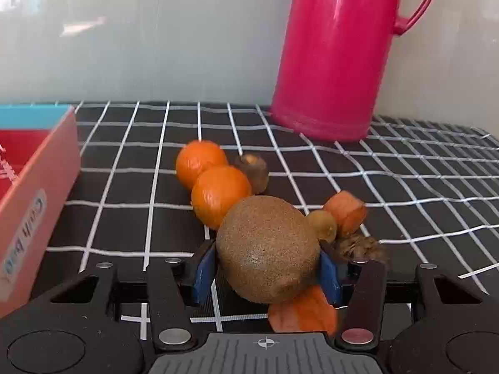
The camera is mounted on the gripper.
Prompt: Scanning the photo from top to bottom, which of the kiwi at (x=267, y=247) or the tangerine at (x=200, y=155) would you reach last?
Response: the kiwi

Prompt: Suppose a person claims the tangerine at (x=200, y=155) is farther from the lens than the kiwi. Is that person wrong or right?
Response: right

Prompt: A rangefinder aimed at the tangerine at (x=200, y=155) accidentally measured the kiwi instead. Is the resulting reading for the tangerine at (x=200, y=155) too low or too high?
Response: too low

